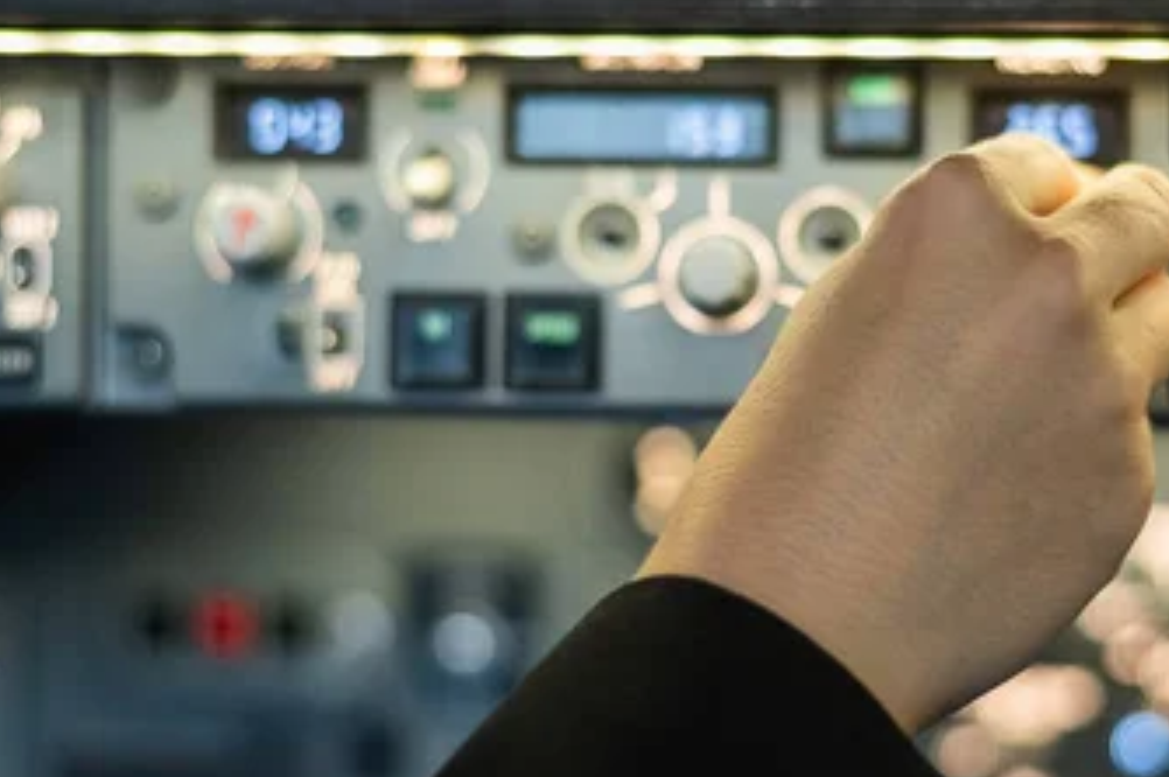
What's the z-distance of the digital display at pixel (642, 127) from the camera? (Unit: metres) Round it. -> Looks like 0.87 m.
